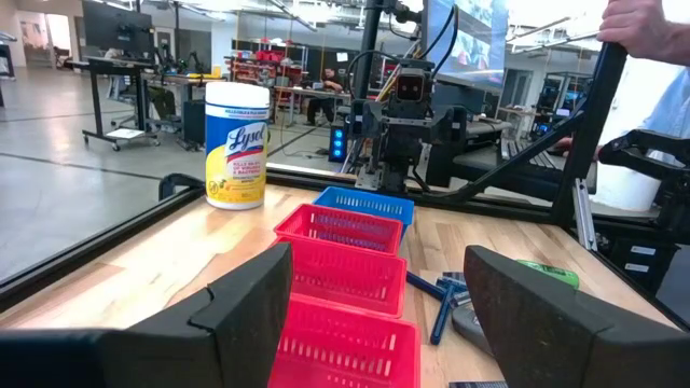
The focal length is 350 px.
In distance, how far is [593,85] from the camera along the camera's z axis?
64.0 centimetres

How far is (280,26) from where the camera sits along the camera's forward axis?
4107mm

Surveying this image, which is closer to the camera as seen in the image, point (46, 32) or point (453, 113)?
point (453, 113)

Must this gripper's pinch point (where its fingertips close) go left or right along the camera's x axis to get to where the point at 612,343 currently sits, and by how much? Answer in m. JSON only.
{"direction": "right", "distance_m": 0.032}

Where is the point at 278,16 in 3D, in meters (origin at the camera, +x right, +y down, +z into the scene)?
(-0.811, -2.121, 4.077)

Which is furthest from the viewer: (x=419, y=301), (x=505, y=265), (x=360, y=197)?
(x=360, y=197)

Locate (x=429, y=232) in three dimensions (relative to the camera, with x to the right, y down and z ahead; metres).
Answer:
(0.132, 0.057, 0.565)

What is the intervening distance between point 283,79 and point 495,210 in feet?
12.39

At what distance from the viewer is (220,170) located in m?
0.52

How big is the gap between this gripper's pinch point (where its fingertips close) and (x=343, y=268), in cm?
26.3

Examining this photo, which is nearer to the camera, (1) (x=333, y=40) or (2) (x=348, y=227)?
(2) (x=348, y=227)

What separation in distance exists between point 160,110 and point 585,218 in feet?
12.79

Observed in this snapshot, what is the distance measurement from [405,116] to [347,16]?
3.96 m

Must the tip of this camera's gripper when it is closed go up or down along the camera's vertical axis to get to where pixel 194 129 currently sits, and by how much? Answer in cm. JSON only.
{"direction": "up", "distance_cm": 69.5}

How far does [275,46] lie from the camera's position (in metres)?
4.05

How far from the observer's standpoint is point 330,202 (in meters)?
0.54

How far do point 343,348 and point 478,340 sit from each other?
139 millimetres

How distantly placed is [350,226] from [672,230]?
2.279ft

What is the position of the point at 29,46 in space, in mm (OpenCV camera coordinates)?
(-3738, -1767, 4066)

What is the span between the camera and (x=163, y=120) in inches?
140.25

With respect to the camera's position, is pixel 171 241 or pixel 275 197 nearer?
pixel 171 241

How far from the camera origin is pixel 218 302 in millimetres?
67

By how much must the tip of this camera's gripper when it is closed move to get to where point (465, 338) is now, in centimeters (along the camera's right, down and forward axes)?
(10.4, 11.8, 22.7)

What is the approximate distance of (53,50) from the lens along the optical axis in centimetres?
411.3

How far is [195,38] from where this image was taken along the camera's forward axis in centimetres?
409.1

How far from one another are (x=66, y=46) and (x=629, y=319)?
18.347ft

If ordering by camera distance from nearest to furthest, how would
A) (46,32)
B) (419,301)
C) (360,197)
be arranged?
(419,301) < (360,197) < (46,32)
